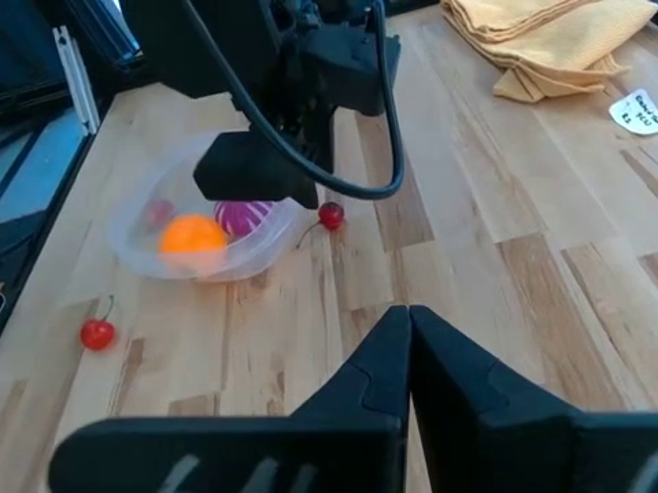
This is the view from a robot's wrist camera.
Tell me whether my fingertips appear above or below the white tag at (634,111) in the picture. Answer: Below
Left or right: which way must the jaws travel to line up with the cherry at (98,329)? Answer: Left
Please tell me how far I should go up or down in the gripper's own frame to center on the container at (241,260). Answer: 7 cm down
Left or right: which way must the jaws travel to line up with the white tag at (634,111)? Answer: Right
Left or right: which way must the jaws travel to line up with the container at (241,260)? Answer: Left
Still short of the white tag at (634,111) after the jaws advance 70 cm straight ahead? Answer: No
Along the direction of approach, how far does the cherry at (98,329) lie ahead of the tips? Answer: 22 cm
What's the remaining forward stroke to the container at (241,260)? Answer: 22 cm
